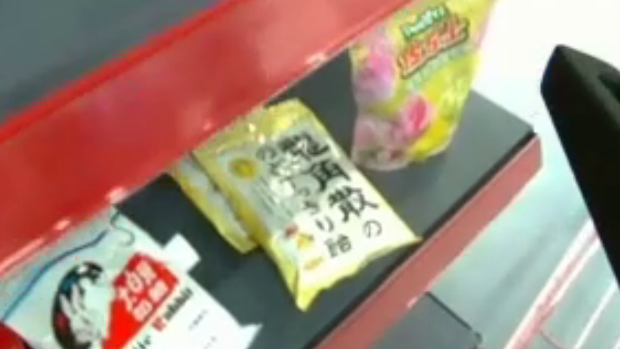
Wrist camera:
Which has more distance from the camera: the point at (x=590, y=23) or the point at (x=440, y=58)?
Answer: the point at (x=590, y=23)
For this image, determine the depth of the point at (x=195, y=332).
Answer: 22.6 in
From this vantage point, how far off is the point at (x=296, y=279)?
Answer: 24.5 in
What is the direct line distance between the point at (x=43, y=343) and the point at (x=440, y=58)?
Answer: 16.5 in
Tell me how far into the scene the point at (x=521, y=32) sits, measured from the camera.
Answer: 65.8 in
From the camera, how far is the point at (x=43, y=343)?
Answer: 21.0 in
